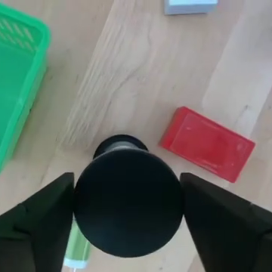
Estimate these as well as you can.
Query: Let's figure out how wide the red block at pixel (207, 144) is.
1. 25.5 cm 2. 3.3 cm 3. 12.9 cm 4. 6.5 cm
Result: 2.
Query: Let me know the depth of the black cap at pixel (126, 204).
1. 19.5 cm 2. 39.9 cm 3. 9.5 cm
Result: 3.
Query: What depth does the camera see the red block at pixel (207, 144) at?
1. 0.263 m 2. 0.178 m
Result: 2.
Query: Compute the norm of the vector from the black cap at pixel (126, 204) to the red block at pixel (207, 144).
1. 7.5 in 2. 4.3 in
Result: 2.
